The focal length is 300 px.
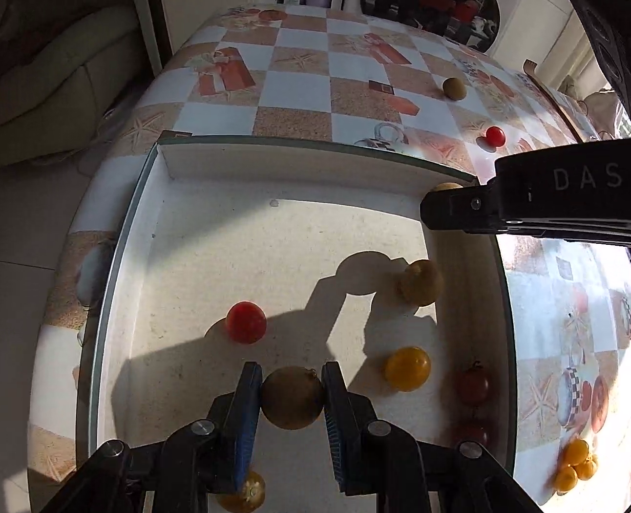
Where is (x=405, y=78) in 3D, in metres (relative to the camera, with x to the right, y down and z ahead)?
(0.104, -0.204, 0.289)

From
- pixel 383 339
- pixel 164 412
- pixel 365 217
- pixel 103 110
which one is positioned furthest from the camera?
pixel 103 110

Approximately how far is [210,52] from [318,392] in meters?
0.343

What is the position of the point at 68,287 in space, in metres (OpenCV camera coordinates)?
(-0.155, 0.014, 0.142)

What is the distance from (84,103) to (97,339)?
36.22 inches

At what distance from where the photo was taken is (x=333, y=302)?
0.534ft

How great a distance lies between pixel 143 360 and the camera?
134 millimetres

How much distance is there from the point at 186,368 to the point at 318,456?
8.1 cm

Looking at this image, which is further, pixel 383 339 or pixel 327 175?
pixel 327 175

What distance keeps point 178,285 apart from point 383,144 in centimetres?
18.5

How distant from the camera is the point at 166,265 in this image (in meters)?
0.159

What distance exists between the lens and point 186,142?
161 mm

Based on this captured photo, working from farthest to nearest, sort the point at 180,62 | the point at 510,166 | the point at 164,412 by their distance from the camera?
the point at 180,62, the point at 164,412, the point at 510,166

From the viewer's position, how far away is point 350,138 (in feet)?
0.747

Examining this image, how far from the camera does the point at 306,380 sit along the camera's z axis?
0.102 metres

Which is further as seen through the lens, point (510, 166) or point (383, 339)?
point (383, 339)

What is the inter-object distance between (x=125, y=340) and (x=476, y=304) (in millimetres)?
208

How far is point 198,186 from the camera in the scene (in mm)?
185

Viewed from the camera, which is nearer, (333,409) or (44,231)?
(333,409)

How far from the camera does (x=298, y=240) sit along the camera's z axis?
0.176m

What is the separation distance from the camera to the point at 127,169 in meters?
0.184

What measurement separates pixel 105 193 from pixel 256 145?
0.114 metres

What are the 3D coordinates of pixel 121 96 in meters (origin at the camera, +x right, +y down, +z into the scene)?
(-0.776, -0.705, 0.938)
